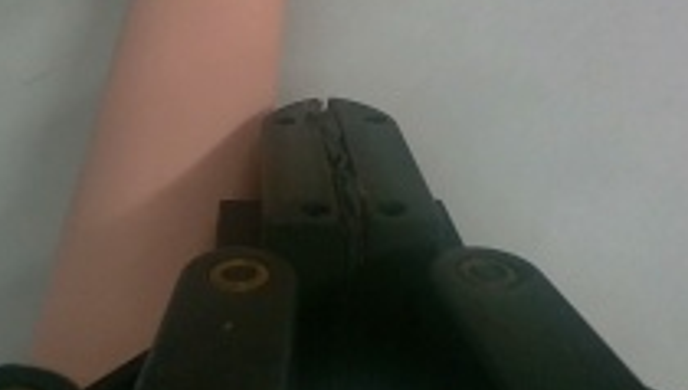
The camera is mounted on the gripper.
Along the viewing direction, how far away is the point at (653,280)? Close to 13.7 centimetres.
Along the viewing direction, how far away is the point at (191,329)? Close to 6.5 centimetres.
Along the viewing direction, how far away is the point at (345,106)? Close to 10.4 centimetres.
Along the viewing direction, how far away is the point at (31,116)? Close to 11.8 centimetres.
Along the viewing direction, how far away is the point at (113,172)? Close to 9.2 centimetres.
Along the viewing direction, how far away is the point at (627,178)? Close to 13.8 centimetres.
